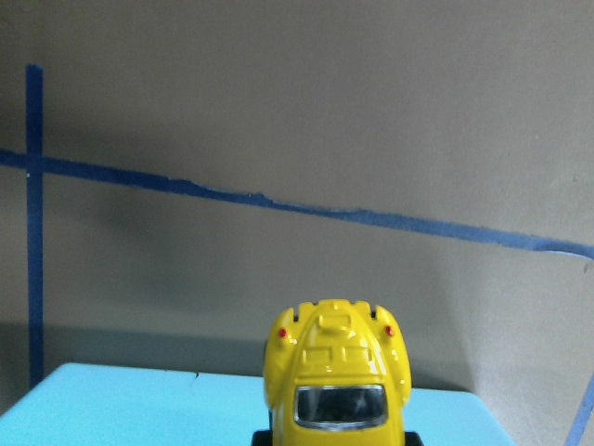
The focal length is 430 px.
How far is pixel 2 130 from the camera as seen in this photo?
0.262 m

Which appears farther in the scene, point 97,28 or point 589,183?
point 589,183

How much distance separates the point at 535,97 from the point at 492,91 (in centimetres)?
2.6

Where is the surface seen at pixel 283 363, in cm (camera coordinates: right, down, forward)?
(-0.4, 4.4, 13.1)

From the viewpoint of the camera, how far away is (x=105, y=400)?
26.0 cm

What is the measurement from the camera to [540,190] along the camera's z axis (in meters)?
0.270

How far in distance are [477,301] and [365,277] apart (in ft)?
0.259

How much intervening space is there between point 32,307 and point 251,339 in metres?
0.153

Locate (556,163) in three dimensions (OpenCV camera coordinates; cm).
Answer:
(16.1, -3.6, 26.6)

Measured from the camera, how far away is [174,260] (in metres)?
0.284

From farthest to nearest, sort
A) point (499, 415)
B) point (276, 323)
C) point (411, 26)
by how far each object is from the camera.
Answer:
point (499, 415) > point (411, 26) > point (276, 323)

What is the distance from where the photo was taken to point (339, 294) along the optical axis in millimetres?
290

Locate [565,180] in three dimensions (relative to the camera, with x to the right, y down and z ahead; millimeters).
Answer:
(169, -26, 268)

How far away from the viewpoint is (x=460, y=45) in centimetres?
24.8

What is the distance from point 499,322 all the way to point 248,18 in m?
0.256

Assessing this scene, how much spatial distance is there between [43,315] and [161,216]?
11.5 cm

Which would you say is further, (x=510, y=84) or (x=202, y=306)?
(x=202, y=306)

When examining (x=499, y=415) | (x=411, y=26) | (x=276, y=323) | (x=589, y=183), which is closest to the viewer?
(x=276, y=323)

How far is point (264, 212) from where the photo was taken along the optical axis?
10.85 inches

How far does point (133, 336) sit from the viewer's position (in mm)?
301

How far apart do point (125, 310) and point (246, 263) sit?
9.1 centimetres

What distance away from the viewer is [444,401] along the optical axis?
301 millimetres
